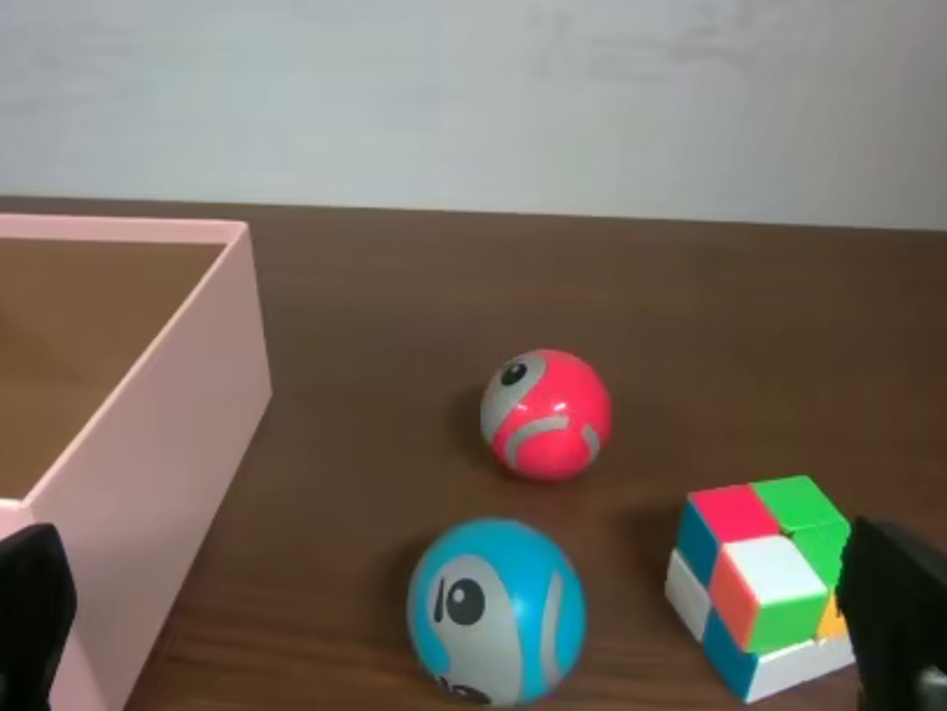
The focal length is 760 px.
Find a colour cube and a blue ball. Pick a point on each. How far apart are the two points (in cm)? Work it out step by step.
Colour cube: at (761, 537), depth ≈ 25.9 cm
Blue ball: at (497, 616), depth ≈ 23.1 cm
Difference in the image plane ≈ 9.4 cm
Depth difference = 25.9 − 23.1 = 2.8 cm
Total distance = √(difference in the image plane² + depth difference²) = √(9.4² + 2.8²) = 9.8 cm
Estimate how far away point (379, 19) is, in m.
0.577
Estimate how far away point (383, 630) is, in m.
0.286
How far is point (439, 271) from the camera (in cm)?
54.3
